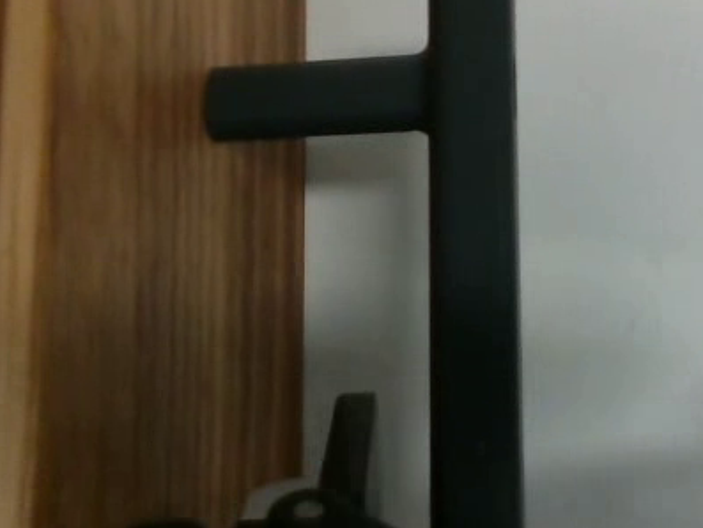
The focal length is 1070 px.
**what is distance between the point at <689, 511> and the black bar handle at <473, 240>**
0.090 metres.

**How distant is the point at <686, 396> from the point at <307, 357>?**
0.085 metres.

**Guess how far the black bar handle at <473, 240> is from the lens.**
0.167 metres.

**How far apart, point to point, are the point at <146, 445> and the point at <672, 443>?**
0.115 metres.

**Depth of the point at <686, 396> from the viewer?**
0.222 metres.

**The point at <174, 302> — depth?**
0.173 metres.

